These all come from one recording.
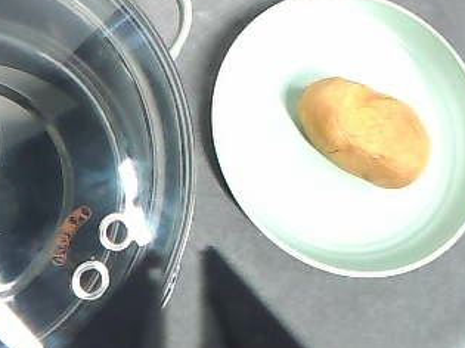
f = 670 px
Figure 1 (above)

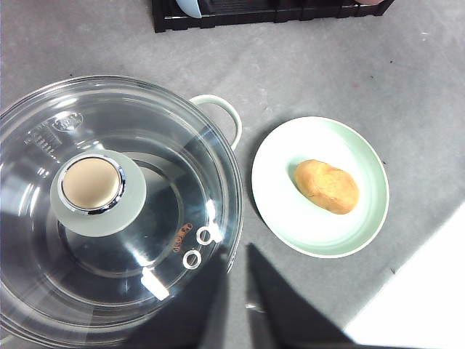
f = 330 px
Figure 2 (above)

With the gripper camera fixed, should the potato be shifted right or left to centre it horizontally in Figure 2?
left

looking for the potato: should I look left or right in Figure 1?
right

